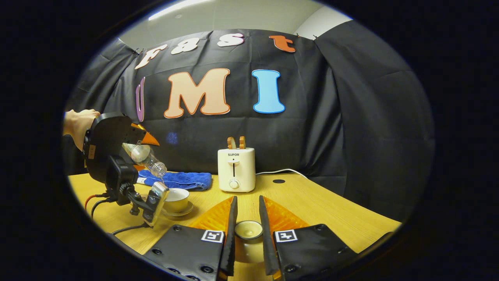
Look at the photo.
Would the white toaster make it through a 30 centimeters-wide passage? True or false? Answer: True
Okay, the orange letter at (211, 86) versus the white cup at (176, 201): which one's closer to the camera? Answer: The white cup
